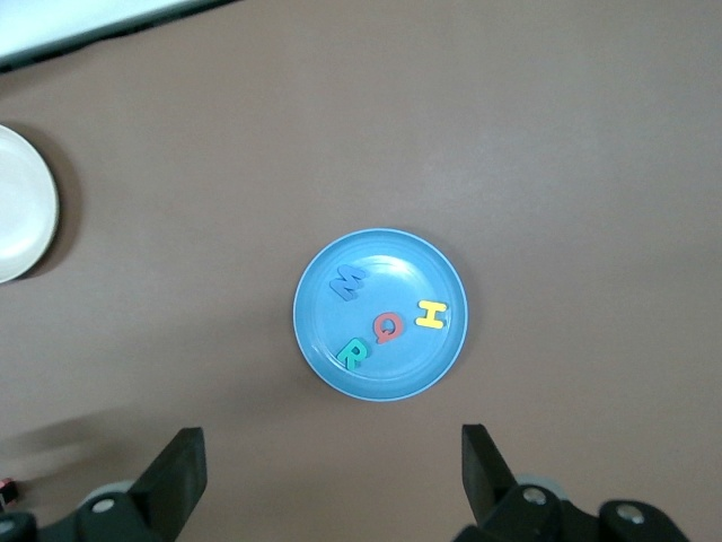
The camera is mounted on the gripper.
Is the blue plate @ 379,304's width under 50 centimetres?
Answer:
Yep
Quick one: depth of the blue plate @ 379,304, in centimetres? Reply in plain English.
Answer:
Along the camera's viewing axis, the blue plate @ 379,304 is 51.3 centimetres out.
